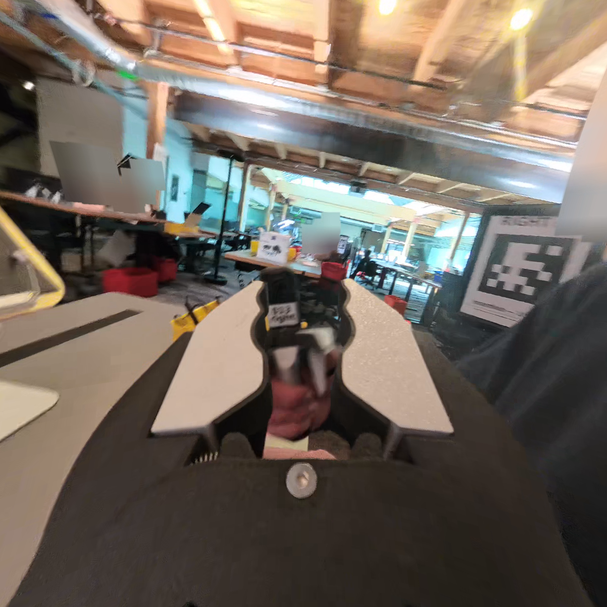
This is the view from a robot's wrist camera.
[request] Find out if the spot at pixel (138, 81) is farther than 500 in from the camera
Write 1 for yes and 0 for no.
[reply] 0
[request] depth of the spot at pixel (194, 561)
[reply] Approximately 4.0 cm.
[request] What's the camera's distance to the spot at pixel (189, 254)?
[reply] Approximately 428.8 cm.
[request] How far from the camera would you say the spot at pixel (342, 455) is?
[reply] Approximately 43.4 cm.
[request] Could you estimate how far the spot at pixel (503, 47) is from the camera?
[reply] Approximately 273.6 cm.
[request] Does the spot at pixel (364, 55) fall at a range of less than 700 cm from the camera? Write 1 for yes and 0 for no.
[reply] 1
